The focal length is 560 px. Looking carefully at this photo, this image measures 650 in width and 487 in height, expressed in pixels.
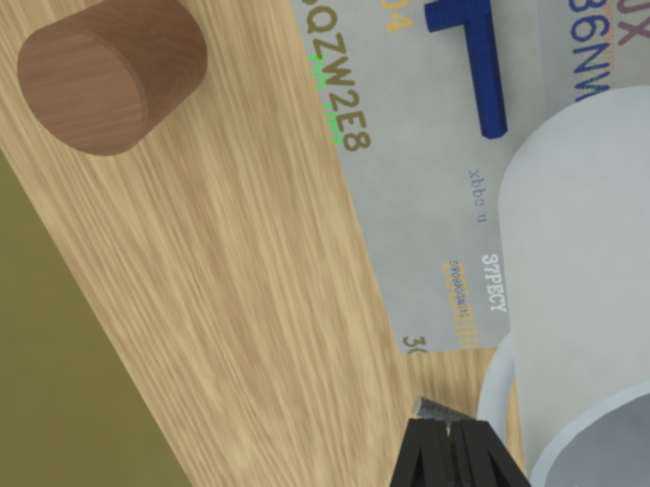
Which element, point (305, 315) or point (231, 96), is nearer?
point (231, 96)

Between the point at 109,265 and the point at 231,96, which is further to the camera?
the point at 109,265

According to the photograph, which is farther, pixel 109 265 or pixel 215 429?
pixel 215 429

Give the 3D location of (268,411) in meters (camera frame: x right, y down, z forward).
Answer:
(-0.031, 0.092, 0.307)

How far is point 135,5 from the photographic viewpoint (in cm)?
17.1

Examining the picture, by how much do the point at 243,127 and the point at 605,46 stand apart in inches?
4.91

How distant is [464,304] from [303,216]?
78 mm

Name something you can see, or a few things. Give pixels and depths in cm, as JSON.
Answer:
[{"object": "hex key", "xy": [478, 56], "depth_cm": 16.9}, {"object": "mug", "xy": [642, 296], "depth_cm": 10.4}, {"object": "cylinder", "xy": [112, 72], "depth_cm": 15.3}]

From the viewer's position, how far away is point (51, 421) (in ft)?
7.01

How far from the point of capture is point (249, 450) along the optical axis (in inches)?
13.08

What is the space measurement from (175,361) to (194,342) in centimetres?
2.1

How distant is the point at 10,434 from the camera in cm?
225.0

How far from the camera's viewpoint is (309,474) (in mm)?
335

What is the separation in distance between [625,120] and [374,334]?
0.468ft

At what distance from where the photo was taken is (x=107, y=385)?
1936mm

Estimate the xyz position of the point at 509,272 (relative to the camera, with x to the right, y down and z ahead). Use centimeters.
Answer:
(5.4, 0.9, 16.2)

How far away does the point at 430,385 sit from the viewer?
10.64 inches

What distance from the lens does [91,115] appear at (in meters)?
0.16
